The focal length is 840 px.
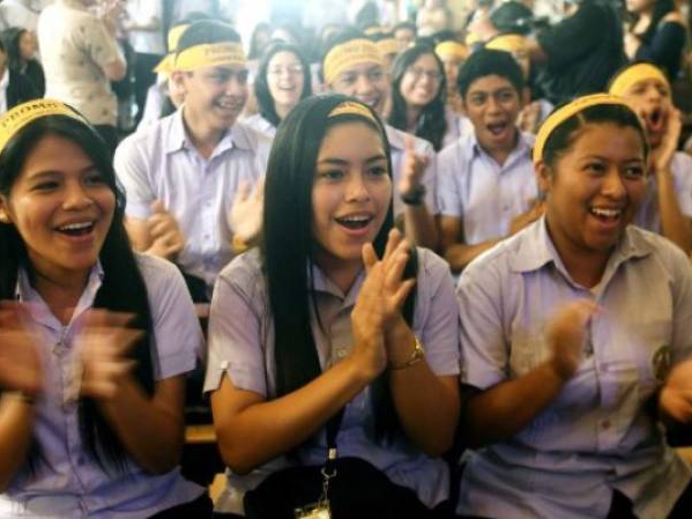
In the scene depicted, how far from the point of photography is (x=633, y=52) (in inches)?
189

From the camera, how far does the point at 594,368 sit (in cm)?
161

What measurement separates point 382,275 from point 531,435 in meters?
0.48

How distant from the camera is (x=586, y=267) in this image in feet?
5.54

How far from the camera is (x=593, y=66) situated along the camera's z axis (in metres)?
4.76

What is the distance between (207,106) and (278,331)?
159cm

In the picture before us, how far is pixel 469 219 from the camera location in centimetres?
304

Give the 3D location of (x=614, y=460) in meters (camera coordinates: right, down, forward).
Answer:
(0.52, 0.39, 1.62)

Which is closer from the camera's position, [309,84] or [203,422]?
[203,422]

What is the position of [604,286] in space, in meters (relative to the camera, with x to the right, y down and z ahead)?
(0.51, 0.05, 1.65)

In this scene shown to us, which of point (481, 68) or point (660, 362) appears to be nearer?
point (660, 362)

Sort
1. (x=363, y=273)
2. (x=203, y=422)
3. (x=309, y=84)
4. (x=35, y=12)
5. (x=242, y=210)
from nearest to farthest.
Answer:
(x=363, y=273), (x=203, y=422), (x=242, y=210), (x=309, y=84), (x=35, y=12)

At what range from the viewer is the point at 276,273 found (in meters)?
1.61

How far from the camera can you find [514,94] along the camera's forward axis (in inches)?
123

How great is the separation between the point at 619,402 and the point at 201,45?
7.10 feet

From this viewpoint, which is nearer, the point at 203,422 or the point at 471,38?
the point at 203,422

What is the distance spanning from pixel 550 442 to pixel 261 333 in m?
0.59

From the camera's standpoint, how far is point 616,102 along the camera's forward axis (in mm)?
1698

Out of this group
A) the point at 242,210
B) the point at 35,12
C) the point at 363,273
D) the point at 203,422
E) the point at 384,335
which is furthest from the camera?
the point at 35,12

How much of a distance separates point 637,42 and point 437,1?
2.85 meters

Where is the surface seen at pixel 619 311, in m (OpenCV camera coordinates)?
(0.53, 0.10, 1.64)

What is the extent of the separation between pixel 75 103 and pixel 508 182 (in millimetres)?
2235

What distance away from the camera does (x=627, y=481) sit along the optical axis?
1619 mm
